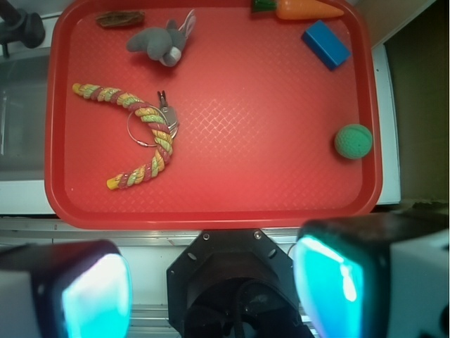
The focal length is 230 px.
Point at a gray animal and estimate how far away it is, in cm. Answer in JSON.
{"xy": [159, 41], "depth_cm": 24.7}
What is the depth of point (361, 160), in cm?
29.9
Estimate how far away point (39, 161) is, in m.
0.29
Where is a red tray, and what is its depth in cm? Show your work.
Location: (211, 207)
Edges: (47, 114), (377, 114)
Size in the image = 377 − 47 = 330 px
True size ≈ 42.1 cm
Distance from the camera = focal length × true size / size in the image = 230 × 42.1 / 330 = 29.3 cm
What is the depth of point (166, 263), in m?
0.29
